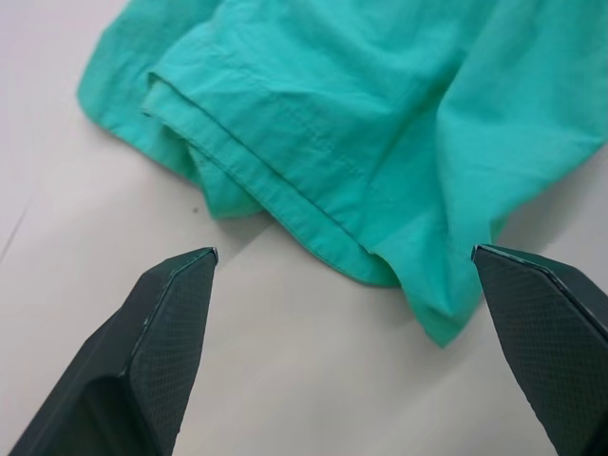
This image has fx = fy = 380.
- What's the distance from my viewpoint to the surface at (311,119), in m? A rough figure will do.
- About 0.16 metres from the camera.
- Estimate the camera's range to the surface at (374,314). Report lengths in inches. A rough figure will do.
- The surface at (374,314) sits about 7 inches away.
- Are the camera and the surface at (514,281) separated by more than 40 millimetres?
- Yes.
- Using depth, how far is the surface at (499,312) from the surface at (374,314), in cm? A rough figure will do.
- It's about 9 centimetres.
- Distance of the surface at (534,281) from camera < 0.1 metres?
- Yes.
